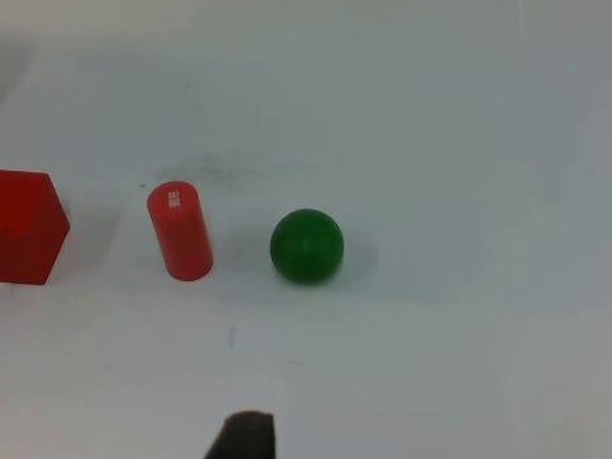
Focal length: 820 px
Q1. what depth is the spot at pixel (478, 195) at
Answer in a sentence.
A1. In camera coordinates, the spot at pixel (478, 195) has a depth of 0.527 m.

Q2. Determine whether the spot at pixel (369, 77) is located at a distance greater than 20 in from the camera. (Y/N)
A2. Y

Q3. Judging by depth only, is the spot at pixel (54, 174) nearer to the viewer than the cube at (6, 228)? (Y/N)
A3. N

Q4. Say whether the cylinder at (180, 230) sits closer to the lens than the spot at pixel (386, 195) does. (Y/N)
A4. Y

